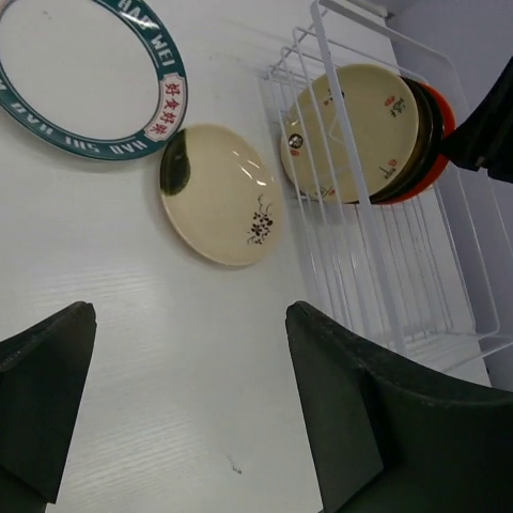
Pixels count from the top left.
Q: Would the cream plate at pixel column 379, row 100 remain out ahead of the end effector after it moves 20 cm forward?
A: Yes.
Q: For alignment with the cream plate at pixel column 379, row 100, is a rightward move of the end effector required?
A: Yes.
